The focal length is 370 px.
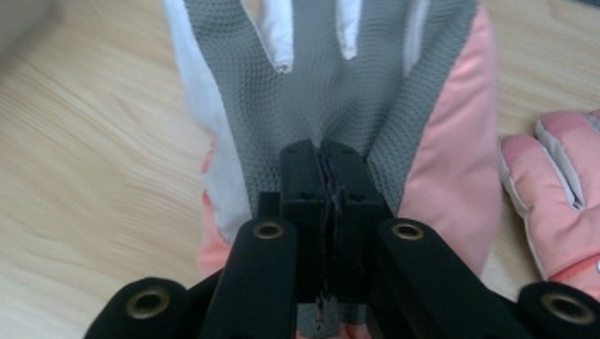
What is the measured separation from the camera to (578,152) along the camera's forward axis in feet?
0.678

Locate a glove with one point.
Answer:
(328, 63)

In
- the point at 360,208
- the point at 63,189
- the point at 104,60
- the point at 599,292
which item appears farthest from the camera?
the point at 104,60

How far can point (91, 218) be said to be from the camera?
21.4cm

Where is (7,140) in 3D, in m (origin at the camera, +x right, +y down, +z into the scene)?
(-0.194, -0.019, 0.233)

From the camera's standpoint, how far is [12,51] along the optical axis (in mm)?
259

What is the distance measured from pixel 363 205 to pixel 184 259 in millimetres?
156

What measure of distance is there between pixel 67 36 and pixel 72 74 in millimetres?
40

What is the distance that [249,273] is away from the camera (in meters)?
0.061

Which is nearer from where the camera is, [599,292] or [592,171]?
[599,292]

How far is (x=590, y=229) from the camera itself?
0.186 meters

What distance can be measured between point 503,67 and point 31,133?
1.093 ft

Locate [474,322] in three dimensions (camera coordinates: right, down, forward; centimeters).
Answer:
(2.4, 2.1, 5.3)

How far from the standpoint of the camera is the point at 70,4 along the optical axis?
0.287m

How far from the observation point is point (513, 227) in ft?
0.727

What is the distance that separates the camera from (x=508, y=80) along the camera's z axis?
0.268 m

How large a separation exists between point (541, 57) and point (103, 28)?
33.3 centimetres

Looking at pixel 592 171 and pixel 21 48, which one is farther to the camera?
pixel 21 48
